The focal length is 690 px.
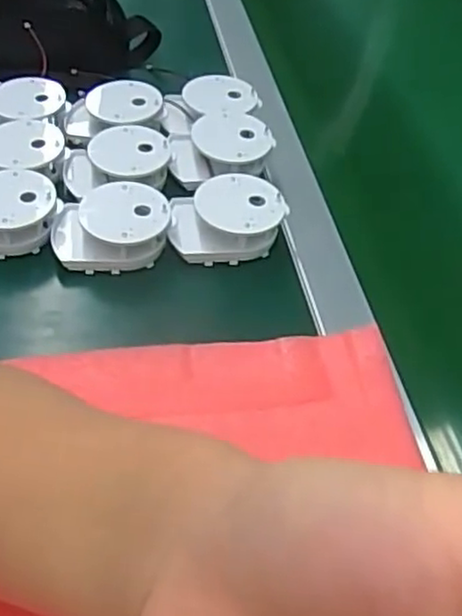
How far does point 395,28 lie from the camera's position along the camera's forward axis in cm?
92.0

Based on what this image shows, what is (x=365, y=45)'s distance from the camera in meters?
0.945

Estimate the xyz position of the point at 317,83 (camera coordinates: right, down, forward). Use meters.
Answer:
(0.122, -0.330, 0.997)

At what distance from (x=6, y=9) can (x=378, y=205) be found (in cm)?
66.5

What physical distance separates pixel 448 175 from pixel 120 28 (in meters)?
0.573

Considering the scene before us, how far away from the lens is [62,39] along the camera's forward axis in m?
0.623

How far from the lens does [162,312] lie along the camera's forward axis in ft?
1.564

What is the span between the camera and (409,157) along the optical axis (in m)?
1.032

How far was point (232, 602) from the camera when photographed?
14.8cm

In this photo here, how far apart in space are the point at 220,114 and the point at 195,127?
0.027 metres

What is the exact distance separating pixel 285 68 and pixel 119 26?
411 millimetres

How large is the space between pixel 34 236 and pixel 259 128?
20.3cm

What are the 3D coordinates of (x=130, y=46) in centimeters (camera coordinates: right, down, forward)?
(-9.8, -25.7, 64.4)

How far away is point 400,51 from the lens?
0.928 m

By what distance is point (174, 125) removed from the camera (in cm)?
58.7

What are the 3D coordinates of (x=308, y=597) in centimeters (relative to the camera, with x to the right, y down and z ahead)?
(1.3, 5.2, 13.7)

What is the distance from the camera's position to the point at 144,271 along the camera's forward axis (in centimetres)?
48.5
